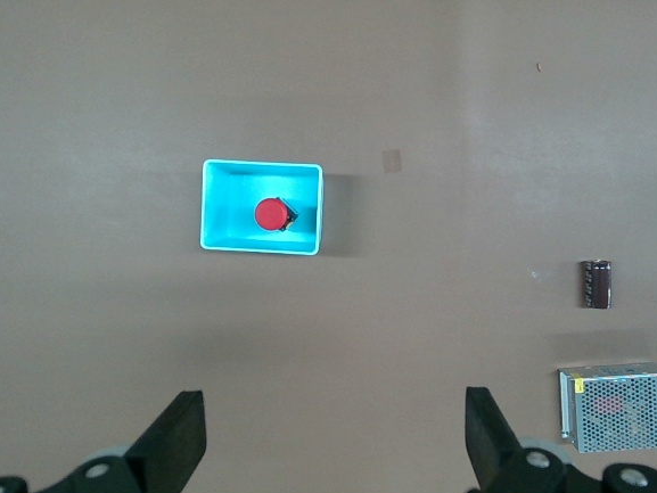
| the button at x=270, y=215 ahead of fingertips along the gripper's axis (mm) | 355 |
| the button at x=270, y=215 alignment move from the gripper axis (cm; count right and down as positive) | [-10.1, -5.1] |
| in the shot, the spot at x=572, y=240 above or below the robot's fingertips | above |
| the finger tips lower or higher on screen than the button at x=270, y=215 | lower |
